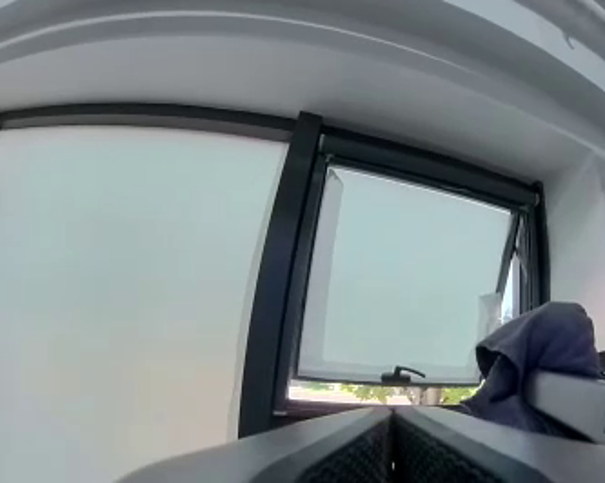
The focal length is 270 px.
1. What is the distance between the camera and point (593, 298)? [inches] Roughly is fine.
around 20 in
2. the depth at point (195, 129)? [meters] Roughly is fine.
around 1.00 m
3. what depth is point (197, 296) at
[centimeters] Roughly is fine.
around 89 cm
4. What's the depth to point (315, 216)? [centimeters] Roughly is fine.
around 81 cm
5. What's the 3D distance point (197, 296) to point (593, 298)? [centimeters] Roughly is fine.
around 125 cm
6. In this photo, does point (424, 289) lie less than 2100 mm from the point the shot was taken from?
yes
